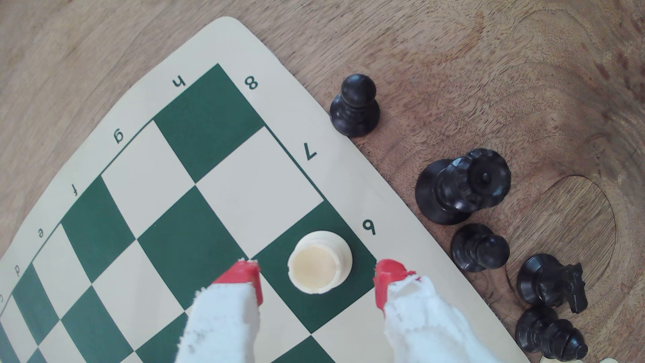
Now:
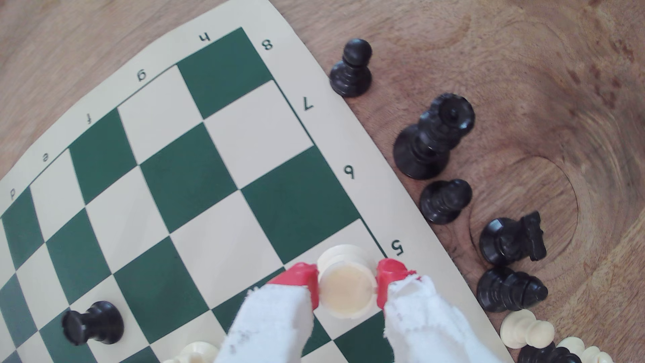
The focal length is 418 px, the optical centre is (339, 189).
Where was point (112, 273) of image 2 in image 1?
[134, 350]
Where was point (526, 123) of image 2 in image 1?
[559, 137]
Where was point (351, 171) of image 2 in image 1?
[371, 226]
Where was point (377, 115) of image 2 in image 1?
[391, 154]
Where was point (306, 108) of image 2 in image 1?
[309, 156]
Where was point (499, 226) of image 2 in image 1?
[537, 266]
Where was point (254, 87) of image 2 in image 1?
[245, 138]
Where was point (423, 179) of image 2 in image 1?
[452, 224]
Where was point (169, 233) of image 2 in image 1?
[184, 309]
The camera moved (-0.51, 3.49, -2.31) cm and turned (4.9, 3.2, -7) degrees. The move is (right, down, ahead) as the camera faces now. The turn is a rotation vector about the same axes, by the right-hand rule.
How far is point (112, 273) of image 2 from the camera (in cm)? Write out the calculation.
Match in image 1: (134, 350)
Lens distortion: too large to triangulate
Estimated depth ≈ 16.3 cm
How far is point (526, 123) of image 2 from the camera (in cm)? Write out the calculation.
Match in image 1: (559, 137)
Lens distortion: too large to triangulate
Estimated depth ≈ 18.3 cm
